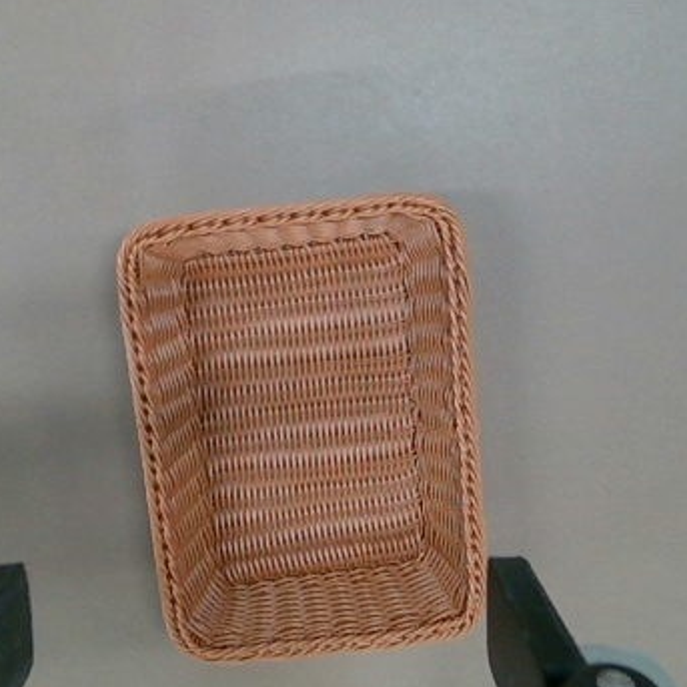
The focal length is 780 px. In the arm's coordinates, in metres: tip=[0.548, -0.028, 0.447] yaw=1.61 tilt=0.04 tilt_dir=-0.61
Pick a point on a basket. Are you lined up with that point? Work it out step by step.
Basket: pixel (149, 407)
Where the gripper would land: (304, 288)
Error right in the picture ≈ -0.110 m
Error up in the picture ≈ -0.079 m
Picture right, in the arm's axes = (cos(yaw), sin(yaw)) = (cos(1.61), sin(1.61)) = (-0.039, 0.999)
Picture up, in the arm's axes = (-sin(yaw), cos(yaw)) = (-0.999, -0.039)
Move = error right × picture right + error up × picture up = -0.110 × (-0.039, 0.999) + (-0.079) × (-0.999, -0.039) = (0.083, -0.107) m
Target = tip + move = (0.548, -0.028) + (0.083, -0.107) = (0.631, -0.135) m
Length of the move = √(0.083² + (-0.107)²) = 0.135 m
Lined up (within 0.02 m)? 0.135 ≥ 0.02, so no
